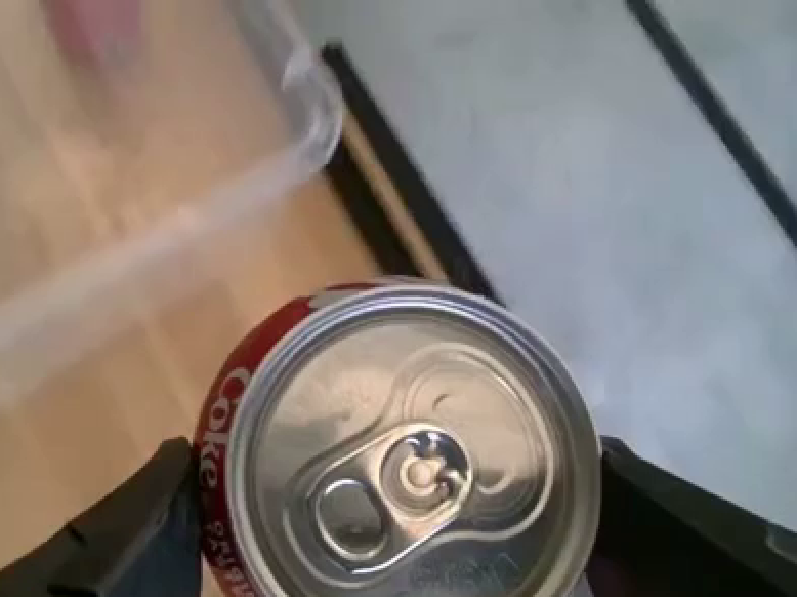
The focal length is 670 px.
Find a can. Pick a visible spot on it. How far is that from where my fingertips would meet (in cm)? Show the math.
Where the fingertips would meet: pixel (403, 484), depth ~ 10.9 cm
Can: pixel (398, 474), depth ~ 9.8 cm
Forward = object depth - fingertip depth = 9.8 - 10.9 = -1.1 cm
Right of the fingertips ~ -0.2 cm
Down from the fingertips ~ -0.3 cm
Straight-line distance = sqrt(forward**2 + right**2 + down**2) = sqrt((-1.1)**2 + (-0.2)**2 + (-0.3)**2) = 1.2 cm
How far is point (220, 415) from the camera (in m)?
0.10
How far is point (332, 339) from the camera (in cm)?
9.9
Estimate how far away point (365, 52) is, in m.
0.50
